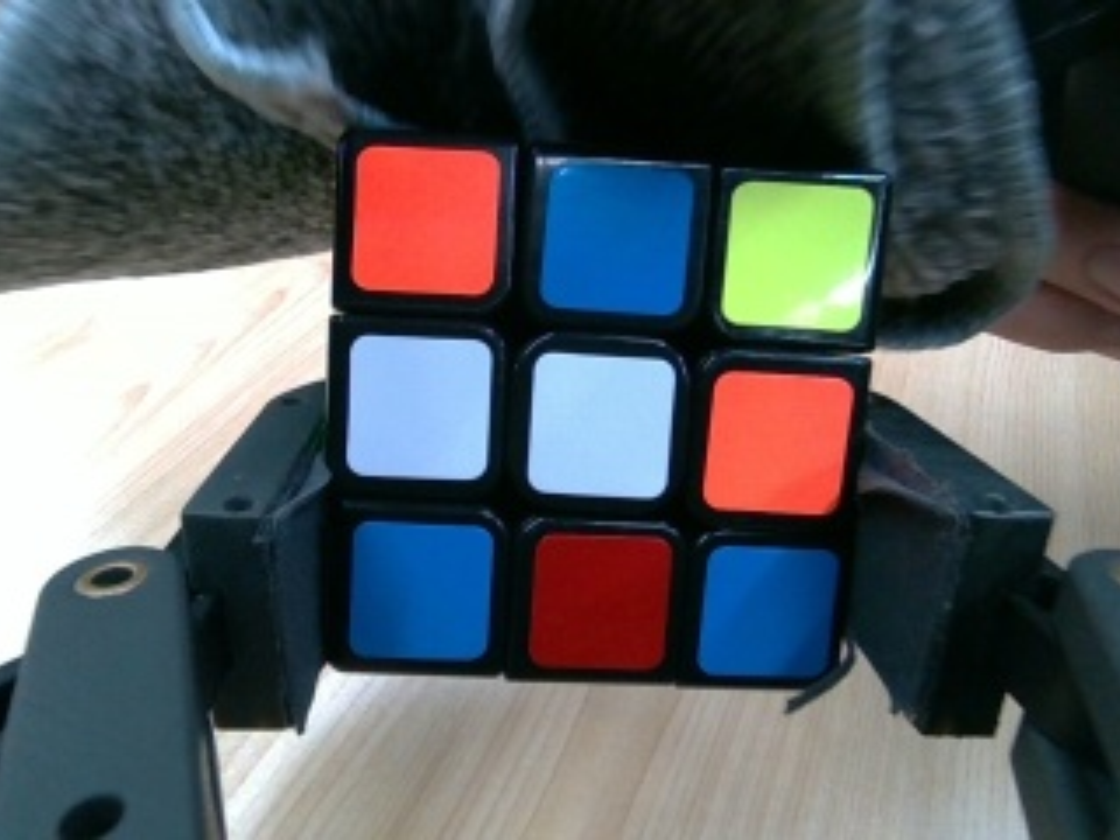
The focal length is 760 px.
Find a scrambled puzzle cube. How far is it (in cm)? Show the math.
Position in the image: (596, 376)
Opposite edges: (332, 398), (859, 432)
Size in the image = √((859 − 332)² + (432 − 398)²) = 528 px
Physical size ≈ 5.9 cm
Depth = focal length × physical size ÷ size in the image = 760 × 5.9 ÷ 528 = 8.5 cm
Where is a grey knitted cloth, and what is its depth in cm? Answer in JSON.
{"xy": [106, 148], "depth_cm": 9.9}
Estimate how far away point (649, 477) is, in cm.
8.5
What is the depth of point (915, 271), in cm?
12.1
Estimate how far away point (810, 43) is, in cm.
9.4
